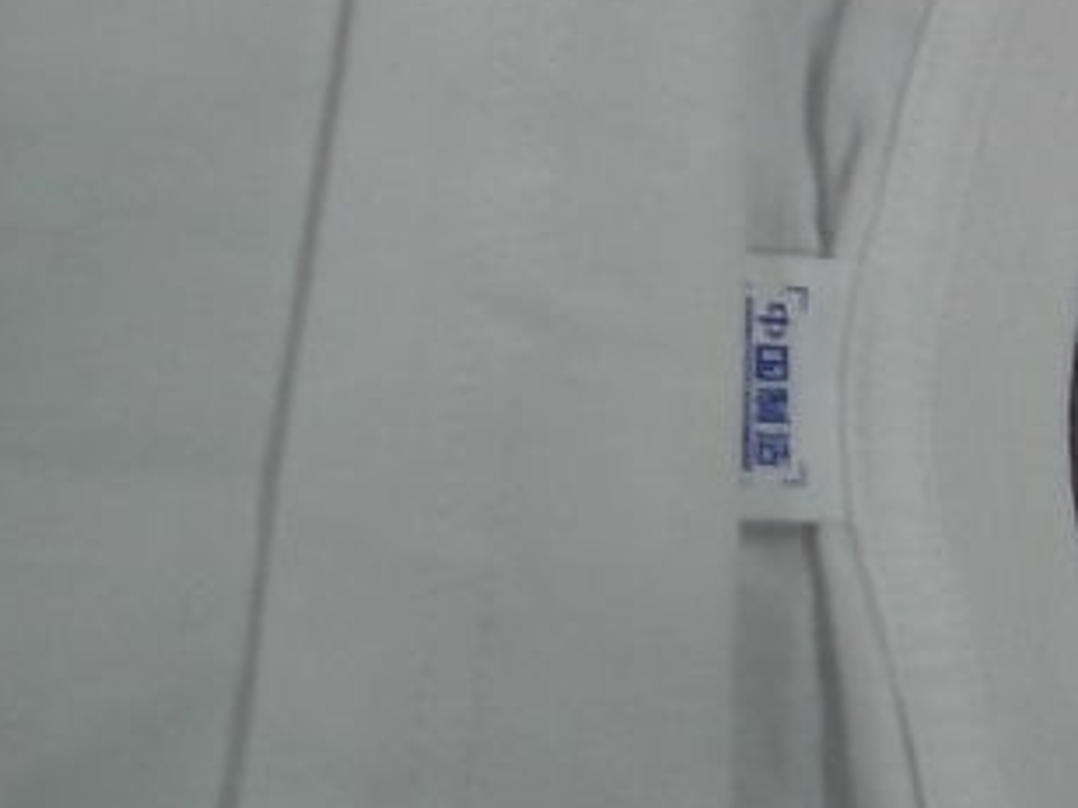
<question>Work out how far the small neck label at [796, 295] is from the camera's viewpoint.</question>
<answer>180 millimeters</answer>
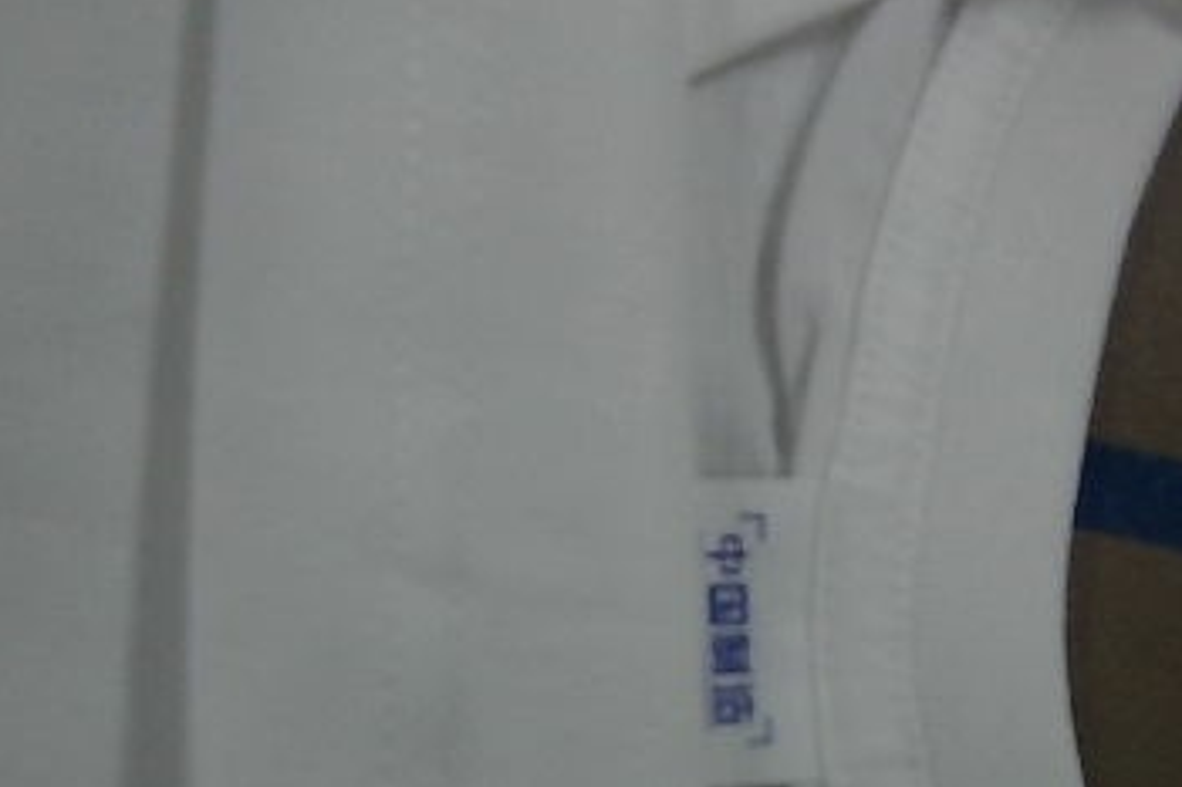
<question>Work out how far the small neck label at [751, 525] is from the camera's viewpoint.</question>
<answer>152 millimeters</answer>
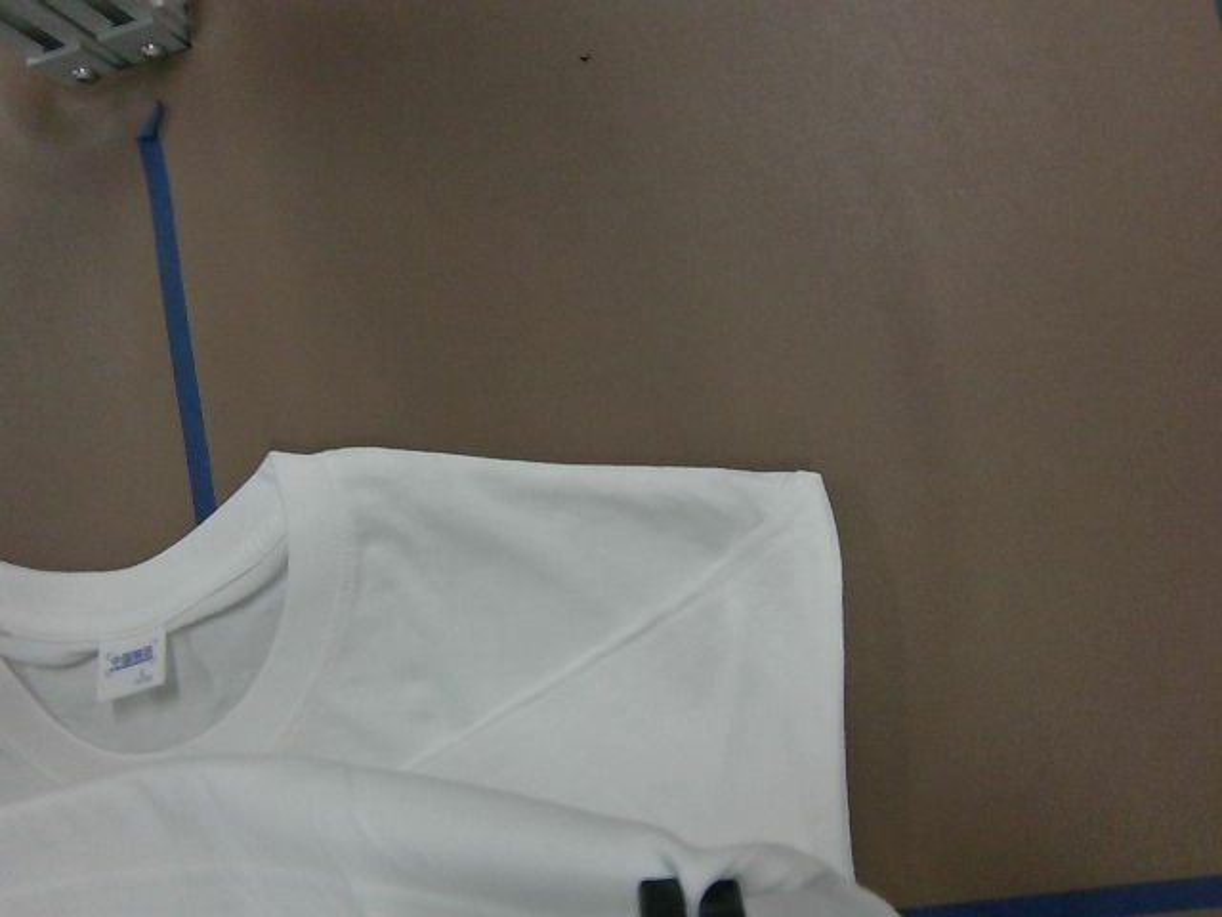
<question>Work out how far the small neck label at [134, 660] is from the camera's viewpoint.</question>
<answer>355 millimeters</answer>
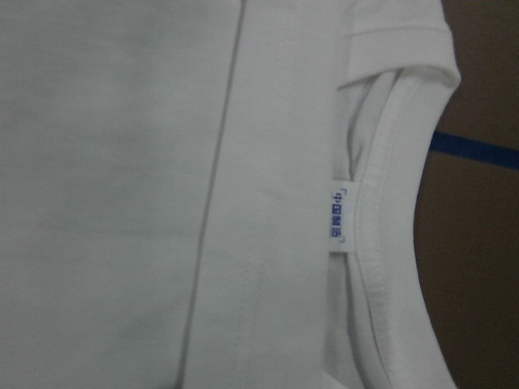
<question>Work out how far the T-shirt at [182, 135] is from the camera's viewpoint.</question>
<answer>140 millimeters</answer>
